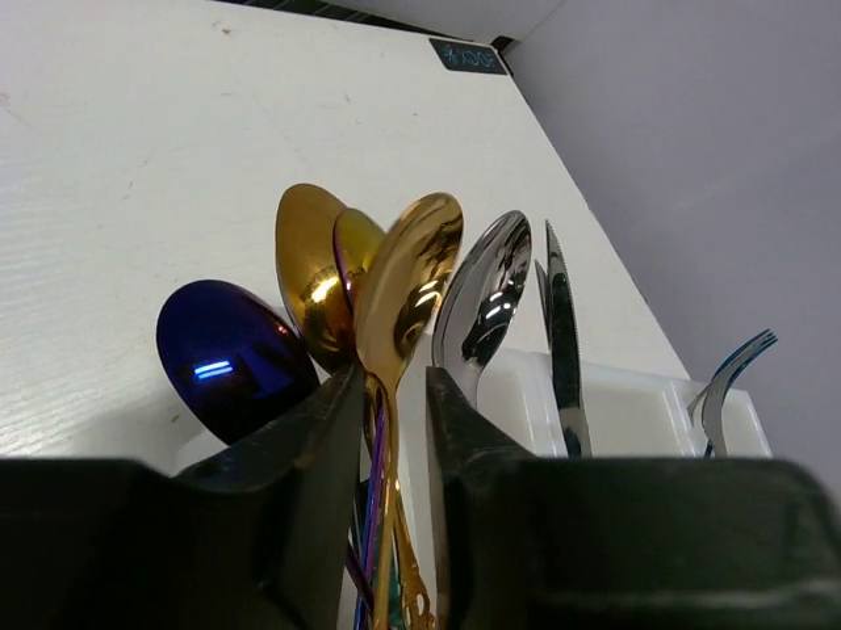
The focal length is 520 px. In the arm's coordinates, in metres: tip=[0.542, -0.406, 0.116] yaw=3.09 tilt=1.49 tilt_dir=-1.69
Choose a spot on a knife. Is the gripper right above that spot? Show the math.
Knife: pixel (561, 341)
Spot straight below the gripper: (386, 381)
Error right in the image ≈ 0.088 m
Error up in the image ≈ 0.045 m
Image right, in the arm's axes = (cos(yaw), sin(yaw)) = (cos(3.09), sin(3.09)) = (-0.999, 0.052)
Image up, in the arm's axes = (-sin(yaw), cos(yaw)) = (-0.052, -0.999)
Move = error right × image right + error up × image up = 0.088 × (-0.999, 0.052) + 0.045 × (-0.052, -0.999) = (-0.090, -0.040) m
New position = tip + move = (0.542, -0.406) + (-0.090, -0.040) = (0.452, -0.446) m
Distance to move = √((-0.090)² + (-0.040)²) = 0.098 m
Lined up (within 0.02 m)? 0.098 ≥ 0.02, so no
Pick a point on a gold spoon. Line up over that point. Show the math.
Gold spoon: pixel (410, 263)
Spot straight below the gripper: (386, 381)
Error right in the image ≈ -0.006 m (measured in the arm's xy plane; from this camera angle, the point appears right of the landing spot)
Error up in the image ≈ 0.029 m
Image right, in the arm's axes = (cos(yaw), sin(yaw)) = (cos(3.09), sin(3.09)) = (-0.999, 0.052)
Image up, in the arm's axes = (-sin(yaw), cos(yaw)) = (-0.052, -0.999)
Move = error right × image right + error up × image up = -0.006 × (-0.999, 0.052) + 0.029 × (-0.052, -0.999) = (0.004, -0.029) m
New position = tip + move = (0.542, -0.406) + (0.004, -0.029) = (0.546, -0.435) m
Distance to move = √(0.004² + (-0.029)²) = 0.029 m
Already lined up (within 0.02 m)? 0.029 ≥ 0.02, so no
